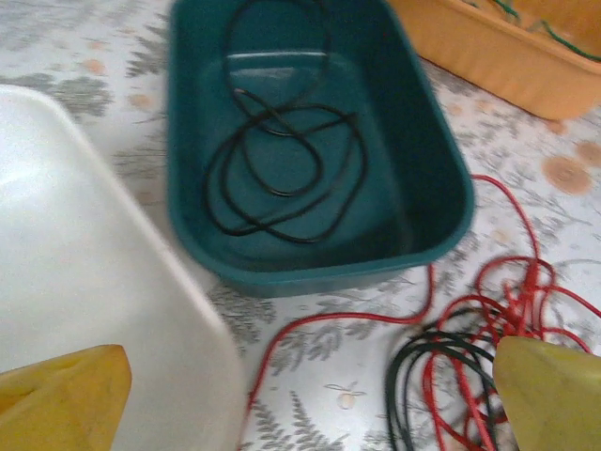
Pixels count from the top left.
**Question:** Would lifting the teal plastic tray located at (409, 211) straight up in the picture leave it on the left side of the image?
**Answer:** no

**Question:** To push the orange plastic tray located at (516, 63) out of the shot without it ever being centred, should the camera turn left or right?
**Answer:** left

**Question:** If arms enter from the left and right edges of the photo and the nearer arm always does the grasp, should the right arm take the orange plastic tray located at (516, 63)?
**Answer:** yes

